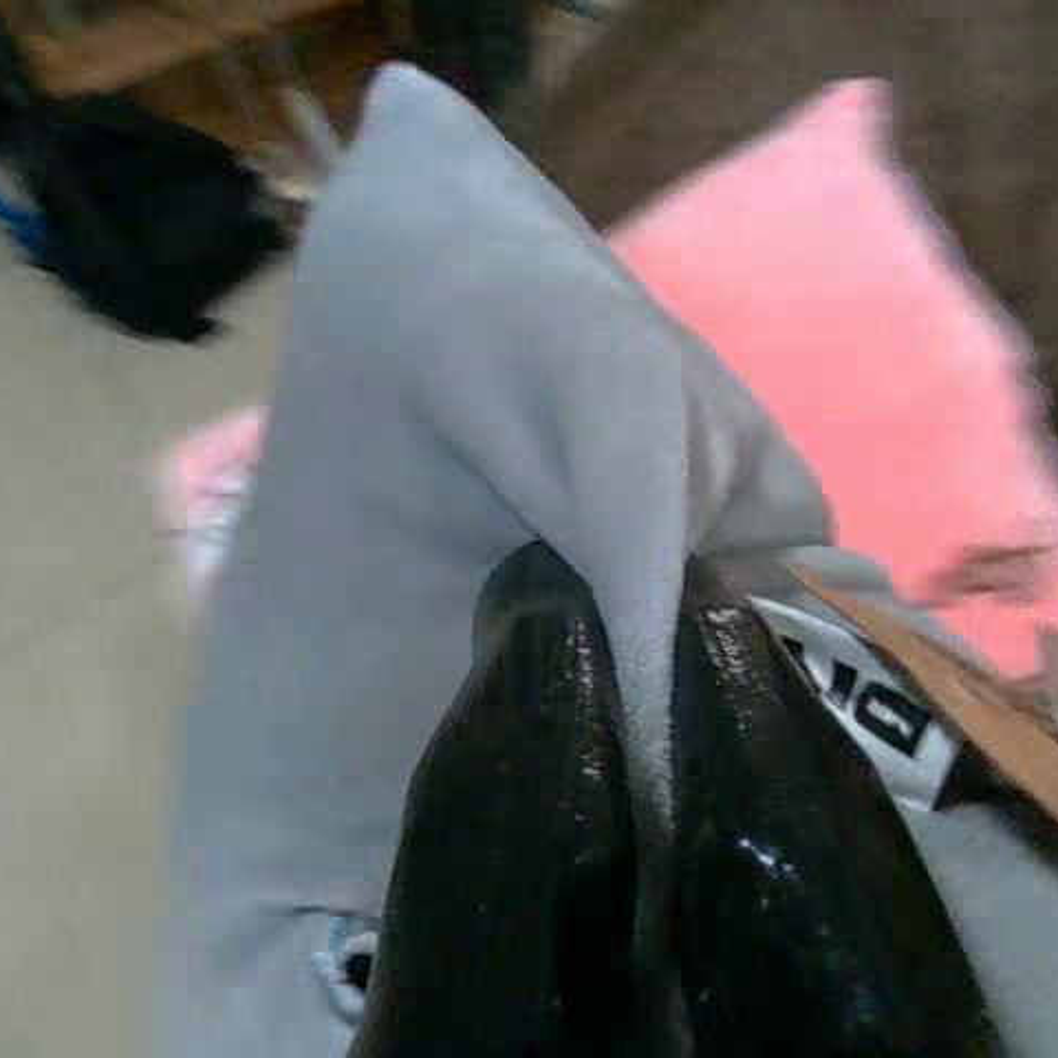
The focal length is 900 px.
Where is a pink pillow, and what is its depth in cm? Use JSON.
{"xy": [801, 254], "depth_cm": 36.7}
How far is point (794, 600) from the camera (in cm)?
11.8
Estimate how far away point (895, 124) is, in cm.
41.3
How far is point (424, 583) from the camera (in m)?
0.116
